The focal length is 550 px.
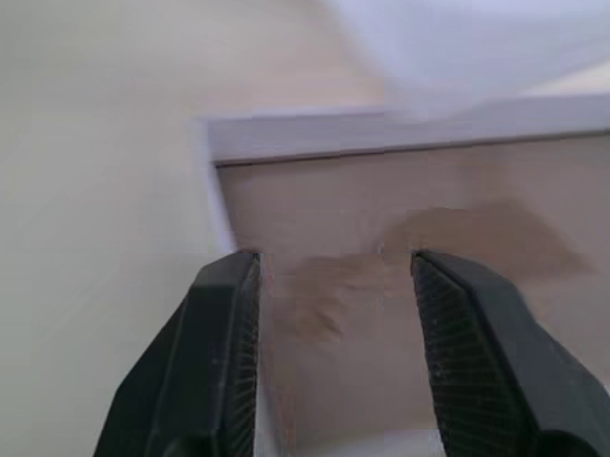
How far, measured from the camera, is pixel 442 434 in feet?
0.268

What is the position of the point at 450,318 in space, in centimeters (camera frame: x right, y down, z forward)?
(2.1, 1.3, 7.9)

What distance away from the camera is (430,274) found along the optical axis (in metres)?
0.088

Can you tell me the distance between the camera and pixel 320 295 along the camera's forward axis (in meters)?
0.141

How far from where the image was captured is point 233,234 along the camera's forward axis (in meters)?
0.148

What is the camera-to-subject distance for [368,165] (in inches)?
6.85

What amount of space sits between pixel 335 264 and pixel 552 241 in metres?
0.074

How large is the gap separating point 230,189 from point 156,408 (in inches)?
4.03

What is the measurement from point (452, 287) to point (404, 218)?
0.288ft

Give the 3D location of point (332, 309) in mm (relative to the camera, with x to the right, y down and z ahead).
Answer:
(7, 20, 138)

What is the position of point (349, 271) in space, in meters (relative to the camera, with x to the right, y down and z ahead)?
(0.012, 0.012, 0.149)

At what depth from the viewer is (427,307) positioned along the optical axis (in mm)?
91

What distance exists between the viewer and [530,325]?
2.70 inches

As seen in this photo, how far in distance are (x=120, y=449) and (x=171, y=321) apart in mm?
18

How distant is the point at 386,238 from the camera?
159 millimetres

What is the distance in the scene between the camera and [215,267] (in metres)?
0.086
